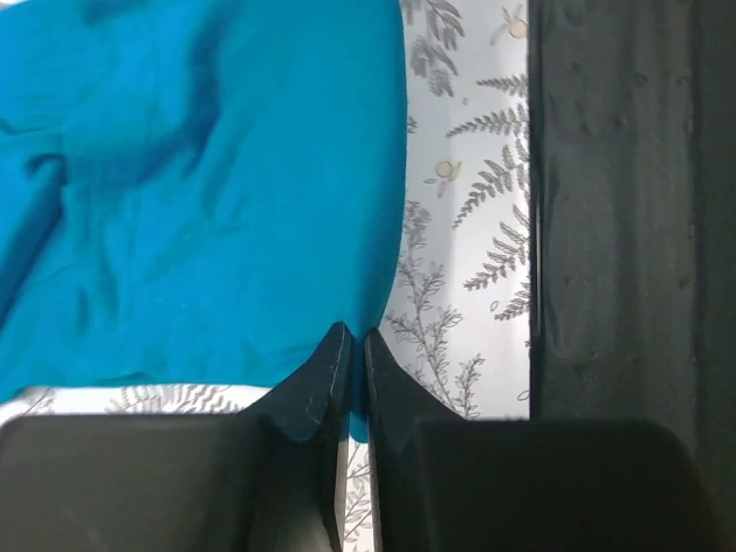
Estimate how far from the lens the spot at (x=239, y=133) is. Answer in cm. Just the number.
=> 22.8
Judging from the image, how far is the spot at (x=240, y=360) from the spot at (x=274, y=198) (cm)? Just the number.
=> 8.1
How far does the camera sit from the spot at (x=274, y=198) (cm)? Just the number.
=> 22.4
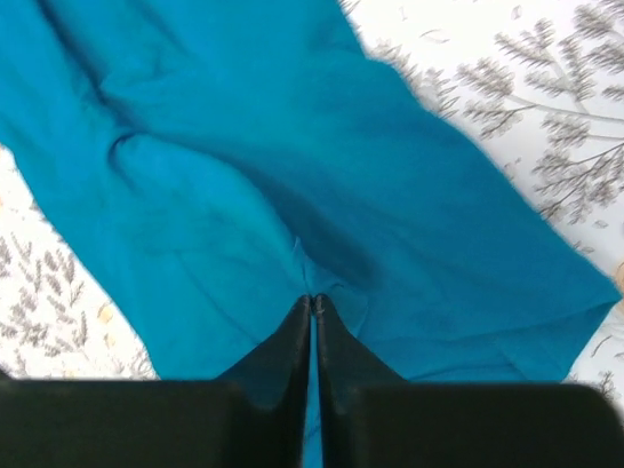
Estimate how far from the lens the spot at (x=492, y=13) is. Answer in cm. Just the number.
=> 19.2
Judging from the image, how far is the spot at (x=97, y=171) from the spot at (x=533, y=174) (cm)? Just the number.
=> 23.0
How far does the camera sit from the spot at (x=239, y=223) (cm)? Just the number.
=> 23.9
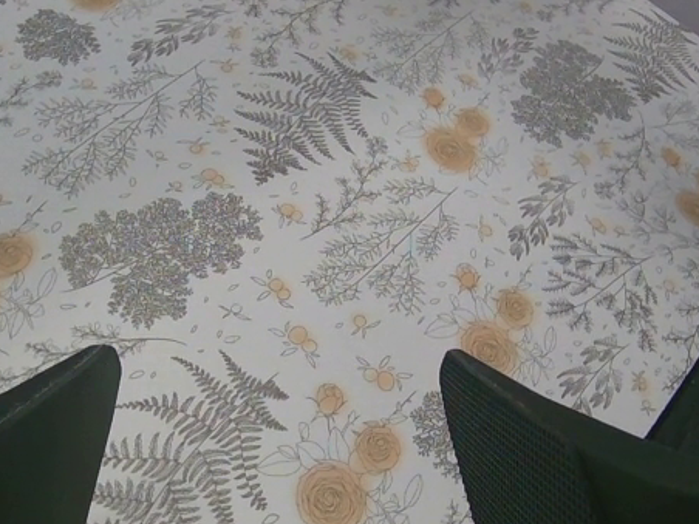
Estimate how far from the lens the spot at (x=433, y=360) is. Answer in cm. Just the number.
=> 39.2
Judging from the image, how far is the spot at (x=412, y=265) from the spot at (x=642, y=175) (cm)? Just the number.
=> 24.8
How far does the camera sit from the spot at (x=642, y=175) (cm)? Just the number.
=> 54.5
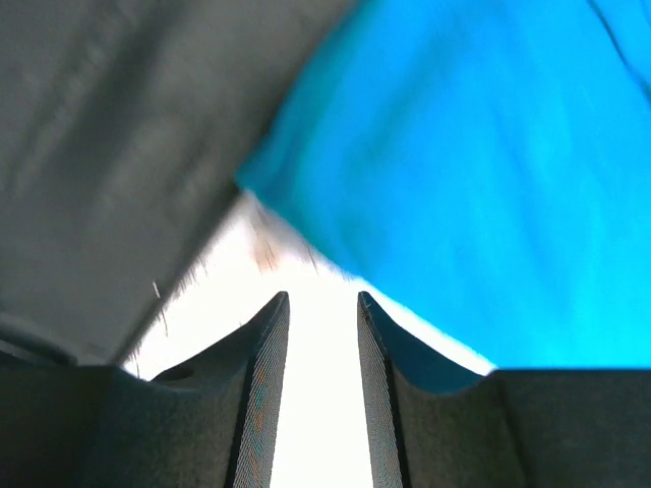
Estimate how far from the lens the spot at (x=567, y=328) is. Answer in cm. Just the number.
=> 21.9
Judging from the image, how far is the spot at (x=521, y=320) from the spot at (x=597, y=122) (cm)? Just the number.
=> 10.1
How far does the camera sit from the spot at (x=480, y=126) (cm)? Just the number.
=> 16.2
